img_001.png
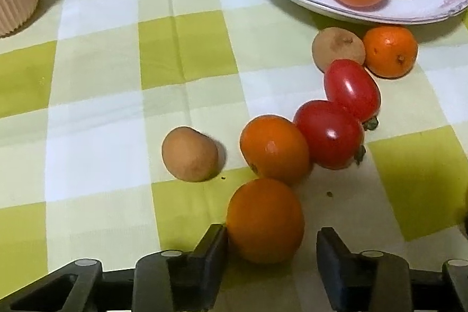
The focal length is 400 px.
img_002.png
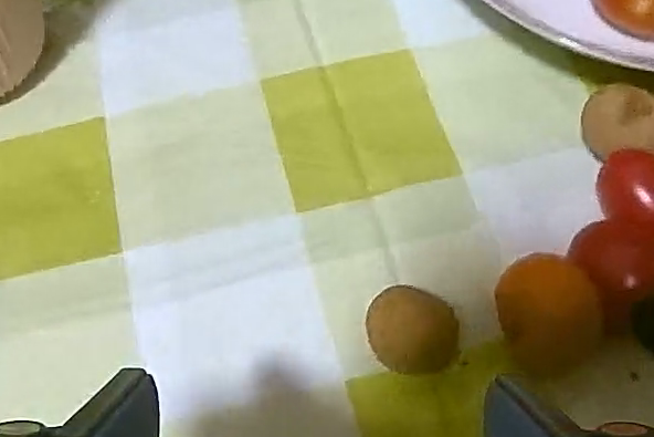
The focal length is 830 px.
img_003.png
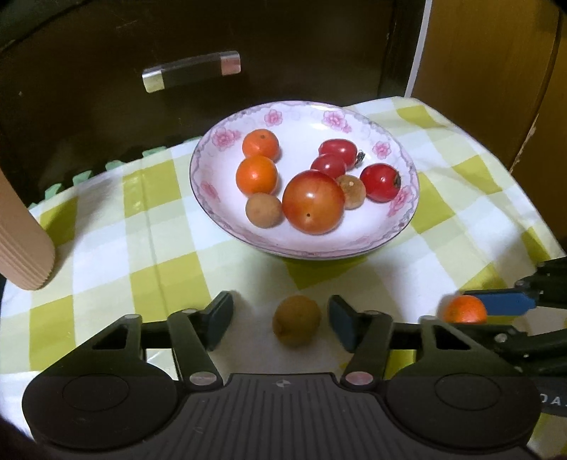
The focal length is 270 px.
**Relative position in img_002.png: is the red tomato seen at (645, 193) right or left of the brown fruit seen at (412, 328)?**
Right.

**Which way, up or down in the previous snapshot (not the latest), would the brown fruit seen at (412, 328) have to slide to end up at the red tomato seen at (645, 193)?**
Up.

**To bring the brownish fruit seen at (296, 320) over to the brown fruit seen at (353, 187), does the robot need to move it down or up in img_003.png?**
Up.

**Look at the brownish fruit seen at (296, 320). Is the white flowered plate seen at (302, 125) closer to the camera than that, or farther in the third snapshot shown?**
Farther.

